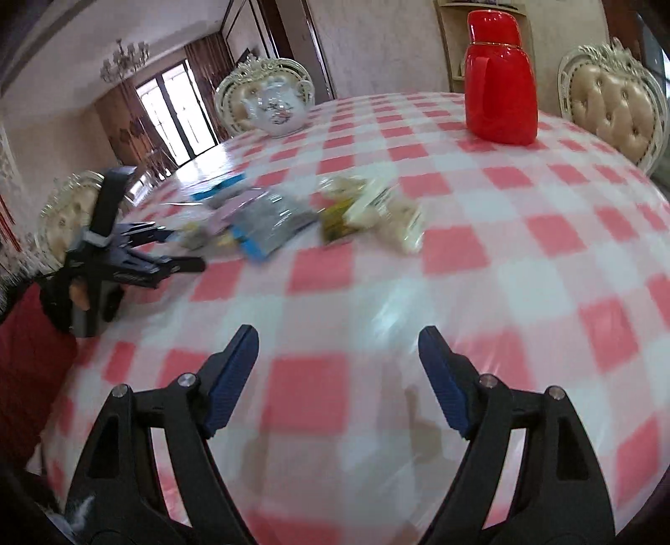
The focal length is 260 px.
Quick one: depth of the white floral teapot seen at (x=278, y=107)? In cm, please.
52.4cm.
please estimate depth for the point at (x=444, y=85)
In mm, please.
843mm.
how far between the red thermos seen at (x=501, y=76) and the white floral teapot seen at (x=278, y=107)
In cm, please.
48.7cm.
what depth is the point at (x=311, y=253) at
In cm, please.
23.7cm.
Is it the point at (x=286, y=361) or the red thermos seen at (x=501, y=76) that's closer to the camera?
The point at (x=286, y=361).
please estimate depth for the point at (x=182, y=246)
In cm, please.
29.2cm.
